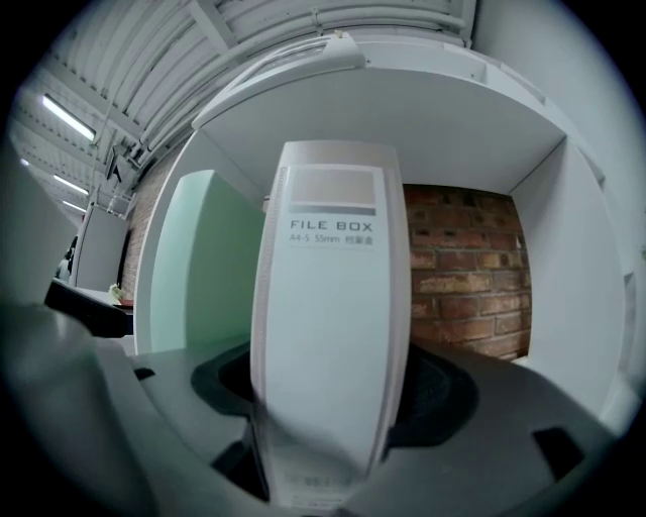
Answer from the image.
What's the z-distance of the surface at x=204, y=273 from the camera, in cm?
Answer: 7.9cm.
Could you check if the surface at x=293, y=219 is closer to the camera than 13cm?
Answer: Yes.
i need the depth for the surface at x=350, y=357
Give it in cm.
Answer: 6.1cm.
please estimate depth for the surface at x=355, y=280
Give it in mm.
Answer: 67mm.
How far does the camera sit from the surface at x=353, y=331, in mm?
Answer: 63mm.
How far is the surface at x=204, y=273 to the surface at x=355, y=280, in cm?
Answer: 8.9cm.
